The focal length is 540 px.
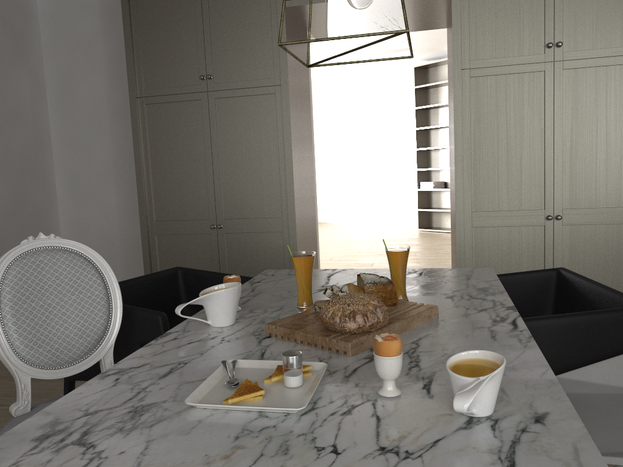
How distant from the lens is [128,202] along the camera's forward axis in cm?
412

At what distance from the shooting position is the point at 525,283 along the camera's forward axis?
6.18 feet

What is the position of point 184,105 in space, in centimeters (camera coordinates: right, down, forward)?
(-80, -80, 339)

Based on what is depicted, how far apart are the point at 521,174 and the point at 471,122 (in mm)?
399

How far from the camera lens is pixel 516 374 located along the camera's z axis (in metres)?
0.98

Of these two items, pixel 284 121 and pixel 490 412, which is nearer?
pixel 490 412

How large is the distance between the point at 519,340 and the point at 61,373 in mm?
1193

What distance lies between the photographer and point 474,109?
9.89ft

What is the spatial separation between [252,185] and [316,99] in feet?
22.9

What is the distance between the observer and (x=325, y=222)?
1014cm

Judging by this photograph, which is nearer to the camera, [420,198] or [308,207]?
[308,207]

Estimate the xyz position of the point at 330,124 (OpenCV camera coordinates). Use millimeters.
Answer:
(346, -1961, 9744)

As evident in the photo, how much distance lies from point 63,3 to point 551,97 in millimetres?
3483

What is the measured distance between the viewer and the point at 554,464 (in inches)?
27.0

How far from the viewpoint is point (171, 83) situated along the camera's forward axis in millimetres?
3386

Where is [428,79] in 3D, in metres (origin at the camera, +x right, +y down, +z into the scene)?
(1.73, -2.27, 7.99)

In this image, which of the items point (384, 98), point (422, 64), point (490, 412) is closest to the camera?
point (490, 412)

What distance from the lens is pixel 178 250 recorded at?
352 centimetres

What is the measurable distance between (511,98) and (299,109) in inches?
50.1

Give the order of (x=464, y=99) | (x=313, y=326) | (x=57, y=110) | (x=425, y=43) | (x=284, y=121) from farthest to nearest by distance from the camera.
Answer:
(x=425, y=43) > (x=57, y=110) > (x=284, y=121) > (x=464, y=99) > (x=313, y=326)

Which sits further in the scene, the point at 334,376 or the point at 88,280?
the point at 88,280

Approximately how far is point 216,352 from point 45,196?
11.5 feet

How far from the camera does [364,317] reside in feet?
3.80
